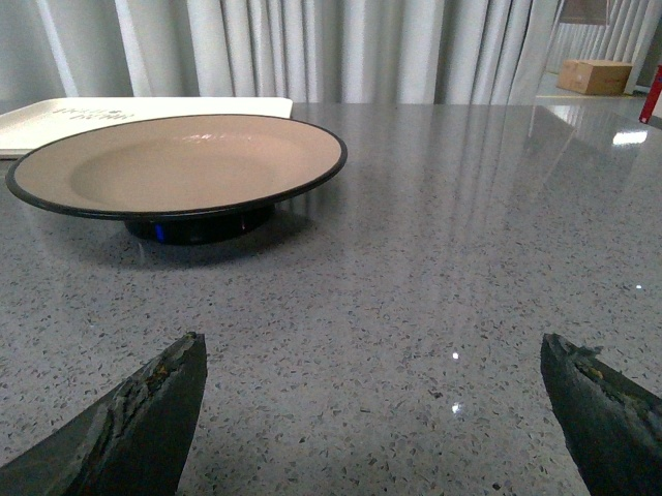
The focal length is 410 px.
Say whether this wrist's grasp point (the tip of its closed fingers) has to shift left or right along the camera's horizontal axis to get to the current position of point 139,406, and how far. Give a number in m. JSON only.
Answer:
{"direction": "left", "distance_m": 0.042}

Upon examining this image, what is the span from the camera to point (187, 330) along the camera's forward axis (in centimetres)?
20.3

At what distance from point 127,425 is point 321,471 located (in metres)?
0.092

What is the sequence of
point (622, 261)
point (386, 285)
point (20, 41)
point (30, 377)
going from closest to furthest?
point (30, 377) → point (386, 285) → point (622, 261) → point (20, 41)

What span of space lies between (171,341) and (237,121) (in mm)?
252

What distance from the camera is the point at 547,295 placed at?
230mm

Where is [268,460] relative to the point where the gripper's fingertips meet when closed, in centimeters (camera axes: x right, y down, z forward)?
(-3.0, 5.1, 4.4)

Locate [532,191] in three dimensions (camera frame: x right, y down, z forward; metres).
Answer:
(0.179, -0.055, 0.364)

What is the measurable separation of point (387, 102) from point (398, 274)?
55.7 centimetres

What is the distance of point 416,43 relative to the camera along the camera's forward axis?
2.186 feet

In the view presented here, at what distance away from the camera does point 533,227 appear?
0.303 meters

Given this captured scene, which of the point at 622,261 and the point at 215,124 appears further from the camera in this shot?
the point at 215,124

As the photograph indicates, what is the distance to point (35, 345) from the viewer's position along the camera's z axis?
19.3 cm

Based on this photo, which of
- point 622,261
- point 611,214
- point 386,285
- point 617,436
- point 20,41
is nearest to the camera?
point 617,436

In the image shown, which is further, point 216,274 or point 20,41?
point 20,41

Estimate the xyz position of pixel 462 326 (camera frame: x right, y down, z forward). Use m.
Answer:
(0.066, 0.037, 0.207)

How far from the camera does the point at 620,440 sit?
0.248 feet

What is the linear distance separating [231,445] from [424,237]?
0.628 feet

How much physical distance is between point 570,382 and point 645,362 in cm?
13.6

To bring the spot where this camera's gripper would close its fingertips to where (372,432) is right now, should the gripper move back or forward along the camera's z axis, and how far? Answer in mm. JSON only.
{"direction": "forward", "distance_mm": 54}

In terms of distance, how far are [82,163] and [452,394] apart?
30.5 cm

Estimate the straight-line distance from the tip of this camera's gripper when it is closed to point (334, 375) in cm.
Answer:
8.4

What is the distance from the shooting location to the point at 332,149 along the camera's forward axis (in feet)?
1.021

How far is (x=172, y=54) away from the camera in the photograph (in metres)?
0.680

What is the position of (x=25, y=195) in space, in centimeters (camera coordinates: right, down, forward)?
(-17.3, -3.2, 23.1)

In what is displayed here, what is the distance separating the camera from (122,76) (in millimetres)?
706
